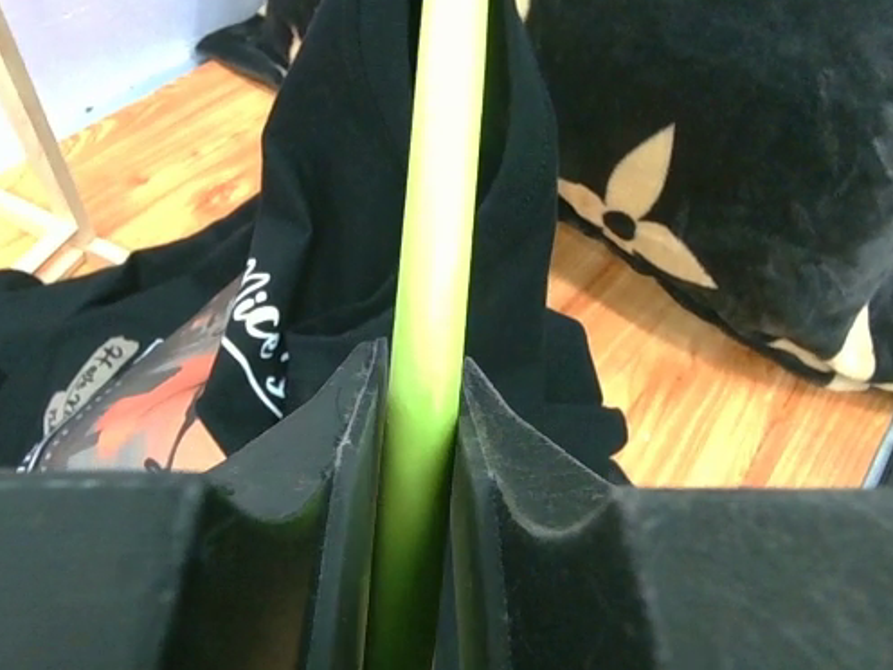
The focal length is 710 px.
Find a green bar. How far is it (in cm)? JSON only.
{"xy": [425, 384], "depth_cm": 11.1}
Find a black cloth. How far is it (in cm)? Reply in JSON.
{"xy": [317, 267], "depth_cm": 23.8}
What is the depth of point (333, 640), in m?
0.065
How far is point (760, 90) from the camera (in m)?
0.435
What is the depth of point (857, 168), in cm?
43.5
